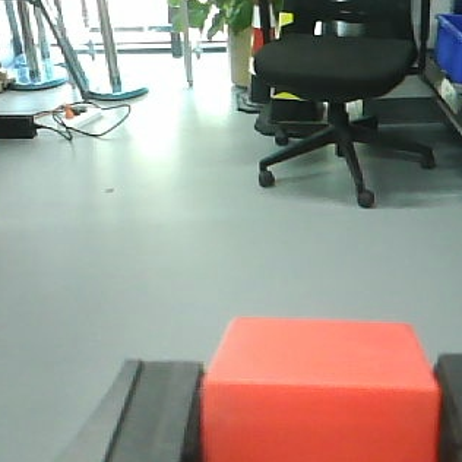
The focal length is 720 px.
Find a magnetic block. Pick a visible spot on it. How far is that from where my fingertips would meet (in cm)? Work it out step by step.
Where the fingertips would meet: at (309, 386), depth: about 12.0 cm
Magnetic block: at (319, 408), depth: about 10.1 cm
Forward = object depth - fingertip depth = 10.1 - 12.0 = -1.9 cm
Right of the fingertips: about 0.1 cm
Down from the fingertips: about -0.2 cm
Total distance = sqrt(forward^2 + right^2 + down^2) = sqrt((-1.9)^2 + 0.1^2 + (-0.2)^2) = 1.9 cm
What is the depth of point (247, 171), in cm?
261.9
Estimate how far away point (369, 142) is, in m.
2.624
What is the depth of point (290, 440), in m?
0.102
